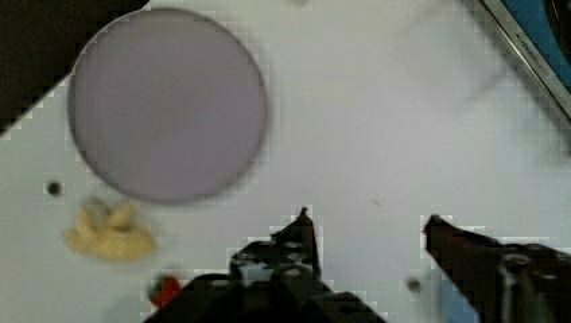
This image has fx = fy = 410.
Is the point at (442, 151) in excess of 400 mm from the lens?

yes

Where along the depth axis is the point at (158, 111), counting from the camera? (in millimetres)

approx. 504 mm

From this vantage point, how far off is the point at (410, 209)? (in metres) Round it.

approx. 0.52 m

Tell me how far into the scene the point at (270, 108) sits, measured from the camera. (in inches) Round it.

approx. 21 in

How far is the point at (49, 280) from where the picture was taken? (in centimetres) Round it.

approx. 54 cm

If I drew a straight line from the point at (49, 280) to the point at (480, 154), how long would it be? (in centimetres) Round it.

approx. 57 cm

